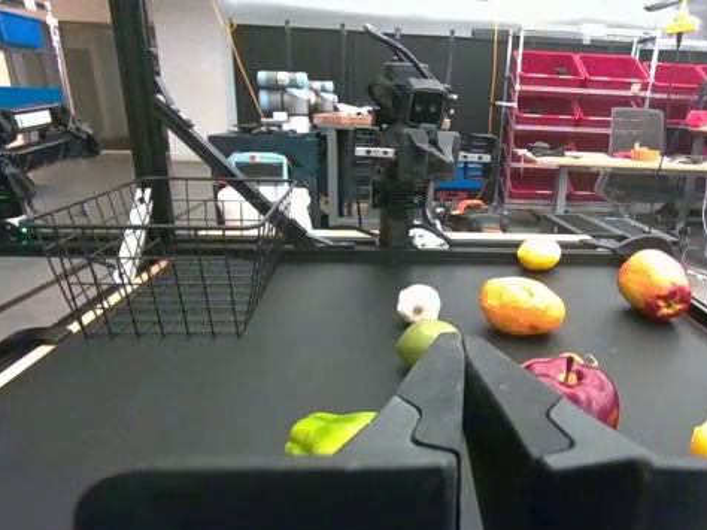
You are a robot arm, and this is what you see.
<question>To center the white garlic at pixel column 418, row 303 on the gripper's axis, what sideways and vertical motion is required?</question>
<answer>The alignment correction needed for the white garlic at pixel column 418, row 303 in the gripper's frame is 0.5 inches to the left and 6.4 inches down.</answer>
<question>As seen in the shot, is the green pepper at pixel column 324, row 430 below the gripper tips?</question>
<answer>Yes.</answer>
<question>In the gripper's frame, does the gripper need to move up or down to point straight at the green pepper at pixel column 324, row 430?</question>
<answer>For pointing at the green pepper at pixel column 324, row 430, the required vertical shift in the gripper frame is down.</answer>
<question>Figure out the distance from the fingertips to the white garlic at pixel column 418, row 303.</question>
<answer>Around 16.6 inches to the white garlic at pixel column 418, row 303.</answer>
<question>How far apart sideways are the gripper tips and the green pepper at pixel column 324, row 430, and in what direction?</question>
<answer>Probably 2.7 inches to the left.</answer>
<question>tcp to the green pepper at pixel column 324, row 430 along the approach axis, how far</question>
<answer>Close to 5.7 inches.</answer>
